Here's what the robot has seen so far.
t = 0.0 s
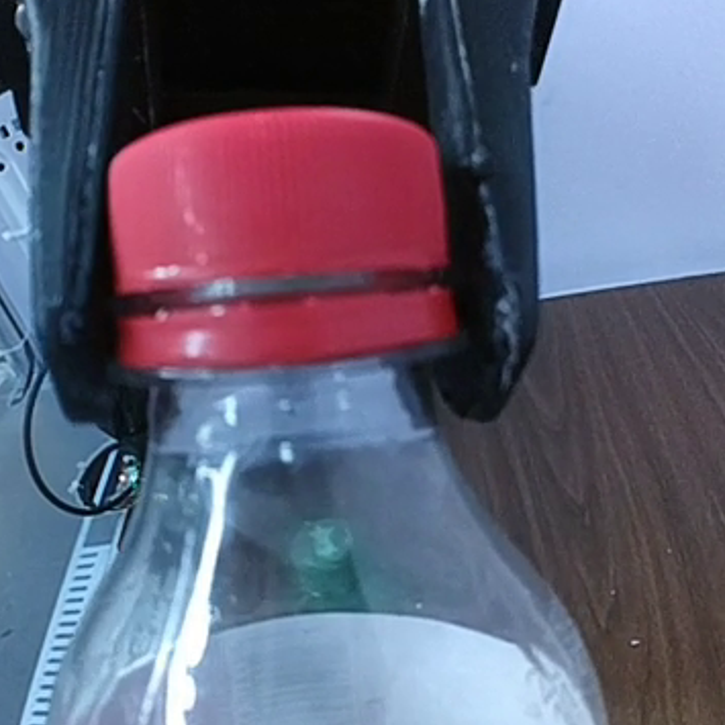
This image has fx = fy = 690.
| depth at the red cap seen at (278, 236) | 47 mm |
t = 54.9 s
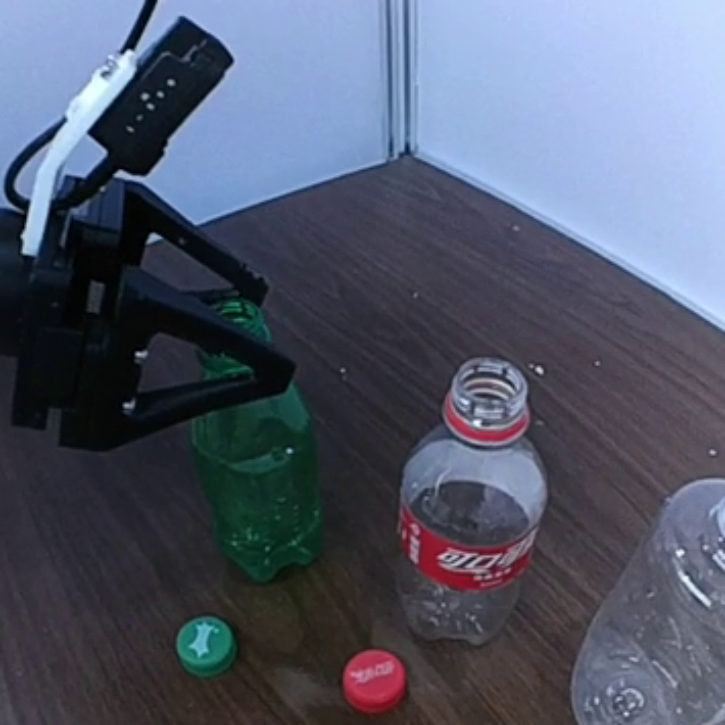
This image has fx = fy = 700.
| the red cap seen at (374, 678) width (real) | 30 mm |
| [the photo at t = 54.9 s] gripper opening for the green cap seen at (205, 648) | 29 mm |
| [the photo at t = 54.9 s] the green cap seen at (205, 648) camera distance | 330 mm |
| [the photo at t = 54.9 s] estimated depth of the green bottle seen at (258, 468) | 302 mm |
